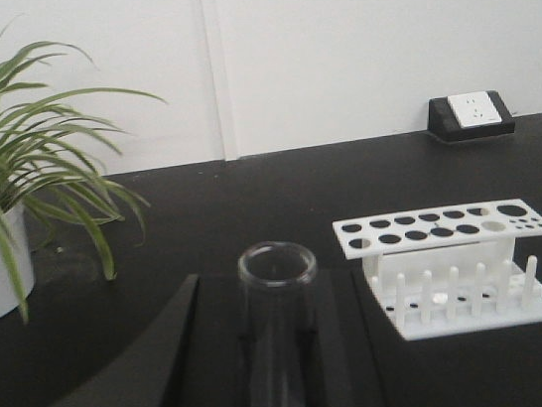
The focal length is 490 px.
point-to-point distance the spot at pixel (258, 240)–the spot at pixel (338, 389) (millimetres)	645
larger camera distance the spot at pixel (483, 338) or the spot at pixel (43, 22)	spot at pixel (43, 22)
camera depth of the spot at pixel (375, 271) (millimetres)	528
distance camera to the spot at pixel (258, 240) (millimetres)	723
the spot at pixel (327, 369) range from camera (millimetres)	84
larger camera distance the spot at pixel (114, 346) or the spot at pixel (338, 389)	spot at pixel (114, 346)
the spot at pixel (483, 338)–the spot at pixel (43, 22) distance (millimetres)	845
